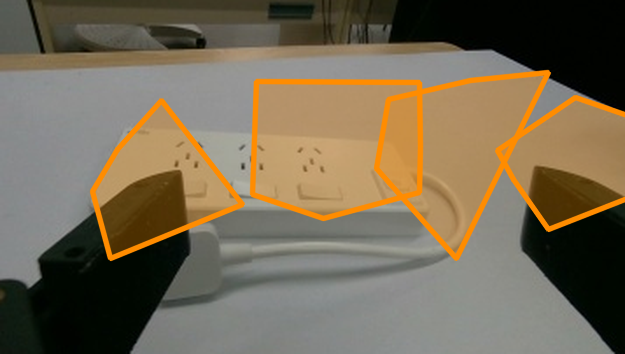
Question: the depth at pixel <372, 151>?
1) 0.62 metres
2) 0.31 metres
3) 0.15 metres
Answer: 2)

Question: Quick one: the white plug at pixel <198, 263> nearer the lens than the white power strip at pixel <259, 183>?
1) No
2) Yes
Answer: 2)

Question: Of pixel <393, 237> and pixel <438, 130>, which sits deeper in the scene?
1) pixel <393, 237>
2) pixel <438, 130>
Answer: 2)

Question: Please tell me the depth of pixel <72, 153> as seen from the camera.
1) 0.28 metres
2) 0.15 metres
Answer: 1)

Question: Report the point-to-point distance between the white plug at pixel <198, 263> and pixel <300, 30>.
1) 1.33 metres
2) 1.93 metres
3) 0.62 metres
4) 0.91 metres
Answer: 2)

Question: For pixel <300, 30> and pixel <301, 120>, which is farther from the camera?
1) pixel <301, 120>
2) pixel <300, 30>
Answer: 2)

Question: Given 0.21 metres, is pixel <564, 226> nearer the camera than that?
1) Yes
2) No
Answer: 1)

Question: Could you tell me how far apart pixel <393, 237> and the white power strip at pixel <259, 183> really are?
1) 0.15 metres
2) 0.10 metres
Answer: 2)

